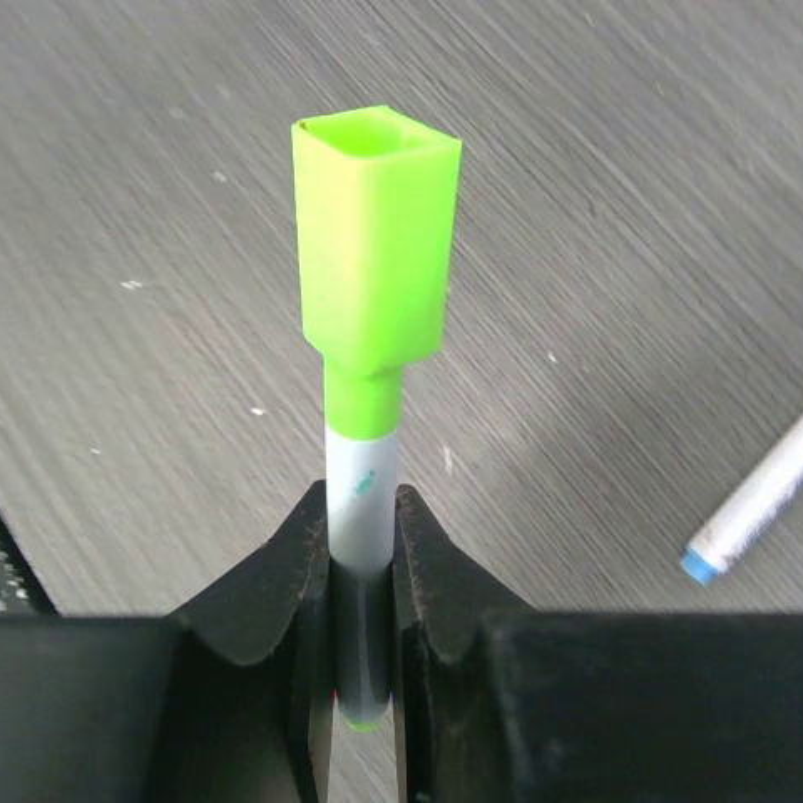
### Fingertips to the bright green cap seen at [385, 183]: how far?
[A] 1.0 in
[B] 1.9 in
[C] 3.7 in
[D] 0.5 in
C

